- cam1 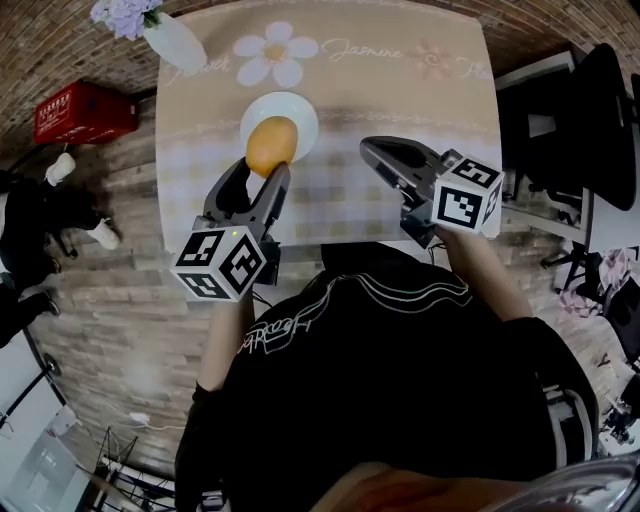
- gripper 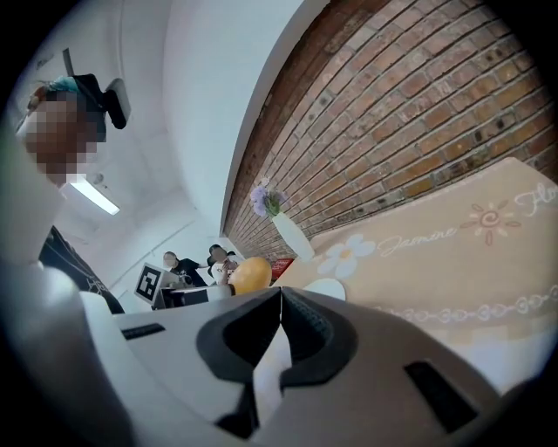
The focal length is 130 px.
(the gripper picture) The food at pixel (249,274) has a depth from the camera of 0.18 m.
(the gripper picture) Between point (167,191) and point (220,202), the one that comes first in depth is point (220,202).
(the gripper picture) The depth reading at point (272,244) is 1.47 m.
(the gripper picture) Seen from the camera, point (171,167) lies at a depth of 2.14 m.
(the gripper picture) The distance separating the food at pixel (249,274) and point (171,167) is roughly 3.19 m.
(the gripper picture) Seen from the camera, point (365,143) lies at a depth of 0.40 m.
